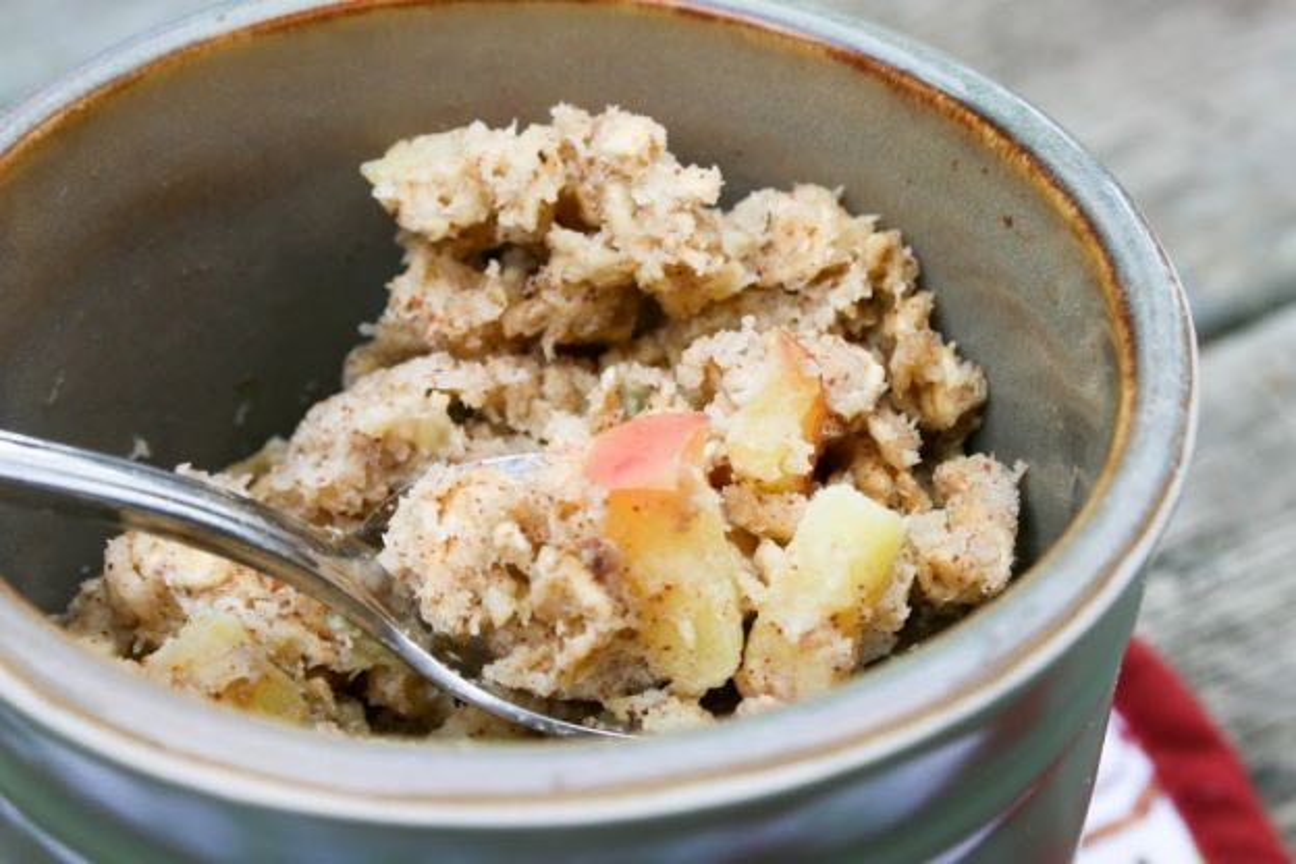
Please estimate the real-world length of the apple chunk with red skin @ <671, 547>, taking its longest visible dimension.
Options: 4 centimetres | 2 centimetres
2 centimetres
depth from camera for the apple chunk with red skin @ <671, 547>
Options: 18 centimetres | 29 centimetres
18 centimetres
